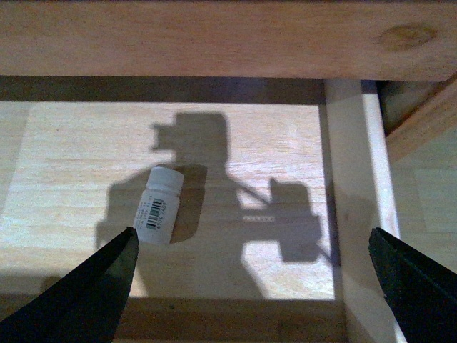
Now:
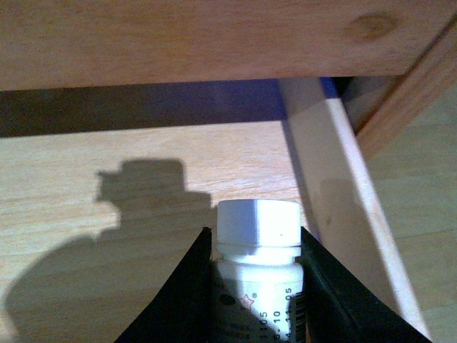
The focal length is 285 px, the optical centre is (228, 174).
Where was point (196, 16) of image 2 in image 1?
[225, 23]
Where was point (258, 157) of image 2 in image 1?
[290, 143]
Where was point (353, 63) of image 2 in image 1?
[386, 69]
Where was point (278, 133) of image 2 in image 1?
[313, 121]
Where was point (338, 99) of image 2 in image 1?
[375, 95]
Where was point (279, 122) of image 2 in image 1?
[316, 108]
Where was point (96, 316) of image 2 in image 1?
hidden
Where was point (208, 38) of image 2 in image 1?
[237, 42]
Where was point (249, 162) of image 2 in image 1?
[280, 147]
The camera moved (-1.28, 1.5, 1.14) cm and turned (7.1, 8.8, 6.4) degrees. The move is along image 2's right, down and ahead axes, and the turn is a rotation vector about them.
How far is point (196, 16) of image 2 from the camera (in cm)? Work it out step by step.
Same point in image 1: (225, 23)
Lens distortion: small
Without the rotation = (225, 23) rotated by (-7.1, -8.8, -6.4) degrees = (168, 67)
Shift in y = 67 - 16 = 51 px
Pixels from centre = 67 - 174 = -107 px
Depth = (focal length * move down - pixels from centre * move ahead) / shift = (285 * 1.5 - (-107) * 1.14) / 51 = (427.5 - (-121.98)) / 51 = 549.48 / 51 = 10.8 cm
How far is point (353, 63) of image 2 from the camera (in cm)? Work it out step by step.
Same point in image 1: (386, 69)
Lens distortion: small
Without the rotation = (386, 69) rotated by (-7.1, -8.8, -6.4) degrees = (319, 100)
Shift in y = 100 - 63 = 37 px
Pixels from centre = 100 - 174 = -74 px
Depth = (focal length * move down - pixels from centre * move ahead) / shift = (285 * 1.5 - (-74) * 1.14) / 37 = (427.5 - (-84.36)) / 37 = 511.86 / 37 = 13.8 cm
